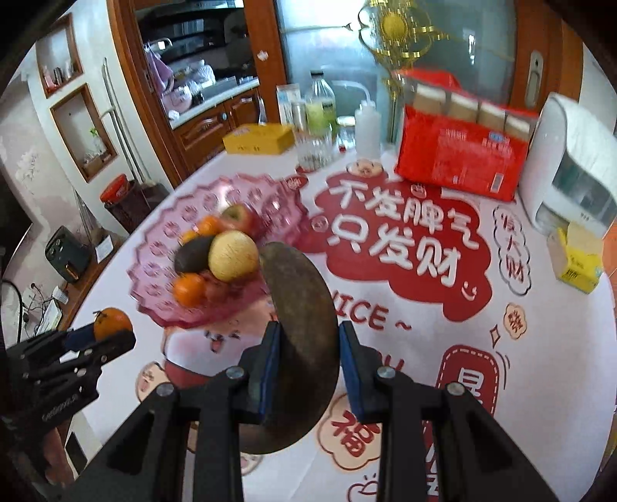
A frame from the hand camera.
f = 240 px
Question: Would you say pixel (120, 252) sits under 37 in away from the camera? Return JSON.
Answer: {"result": true}

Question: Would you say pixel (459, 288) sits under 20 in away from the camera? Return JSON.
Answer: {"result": true}

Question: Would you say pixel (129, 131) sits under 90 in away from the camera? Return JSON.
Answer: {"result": true}

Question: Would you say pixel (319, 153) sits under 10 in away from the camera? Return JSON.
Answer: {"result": false}

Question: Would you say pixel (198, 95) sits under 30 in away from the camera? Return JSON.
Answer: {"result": false}

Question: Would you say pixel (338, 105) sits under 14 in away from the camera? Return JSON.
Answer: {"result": false}

